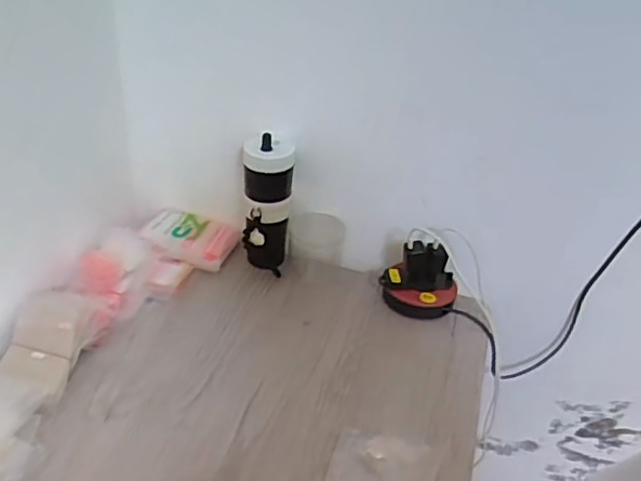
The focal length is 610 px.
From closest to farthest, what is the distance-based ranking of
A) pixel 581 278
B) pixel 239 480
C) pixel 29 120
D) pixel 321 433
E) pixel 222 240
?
1. pixel 239 480
2. pixel 321 433
3. pixel 29 120
4. pixel 222 240
5. pixel 581 278

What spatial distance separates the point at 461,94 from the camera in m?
0.899

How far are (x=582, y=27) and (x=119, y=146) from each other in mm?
739

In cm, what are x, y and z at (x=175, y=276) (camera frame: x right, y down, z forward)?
(-25.2, 6.2, 104.0)

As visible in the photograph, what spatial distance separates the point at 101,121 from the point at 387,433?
69.7 centimetres

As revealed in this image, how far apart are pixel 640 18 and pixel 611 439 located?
0.791m

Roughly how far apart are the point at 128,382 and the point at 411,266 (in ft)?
1.598

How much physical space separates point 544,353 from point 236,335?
23.00 inches

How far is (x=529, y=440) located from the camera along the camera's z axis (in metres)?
1.282

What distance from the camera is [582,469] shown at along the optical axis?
1.286m

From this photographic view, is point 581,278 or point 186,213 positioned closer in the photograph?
point 186,213

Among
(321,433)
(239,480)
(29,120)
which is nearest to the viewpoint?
(239,480)

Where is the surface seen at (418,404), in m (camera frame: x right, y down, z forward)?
(0.141, 0.239, 0.898)

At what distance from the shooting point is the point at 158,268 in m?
1.037

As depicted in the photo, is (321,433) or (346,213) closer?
(321,433)

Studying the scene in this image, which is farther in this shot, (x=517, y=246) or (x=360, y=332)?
(x=517, y=246)

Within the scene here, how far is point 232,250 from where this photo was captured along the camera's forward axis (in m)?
1.107

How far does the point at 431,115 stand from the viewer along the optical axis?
94.5 cm

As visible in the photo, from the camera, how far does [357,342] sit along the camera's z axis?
0.992 m

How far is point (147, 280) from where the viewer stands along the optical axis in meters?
1.014

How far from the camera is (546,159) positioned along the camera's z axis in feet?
3.438

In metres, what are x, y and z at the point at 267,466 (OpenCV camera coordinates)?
(-0.069, 0.295, 0.781)

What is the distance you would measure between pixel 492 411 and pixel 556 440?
5.83 inches
